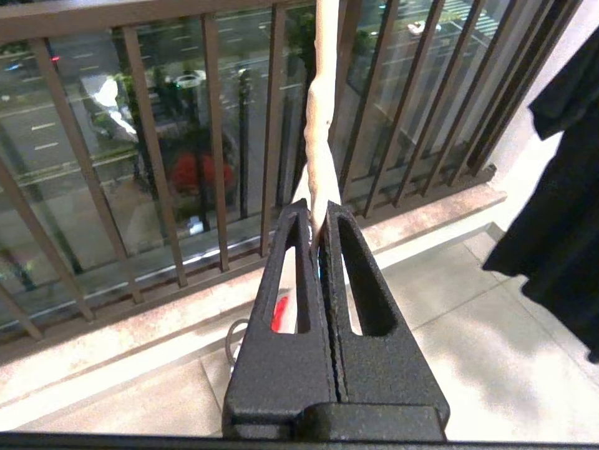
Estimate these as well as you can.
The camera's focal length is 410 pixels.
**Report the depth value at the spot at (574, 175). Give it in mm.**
908

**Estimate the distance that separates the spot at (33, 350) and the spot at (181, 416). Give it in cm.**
47.6

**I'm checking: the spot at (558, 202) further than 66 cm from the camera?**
yep

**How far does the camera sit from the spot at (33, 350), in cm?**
103.8

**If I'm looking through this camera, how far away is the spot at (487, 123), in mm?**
1444

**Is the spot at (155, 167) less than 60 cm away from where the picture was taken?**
nope

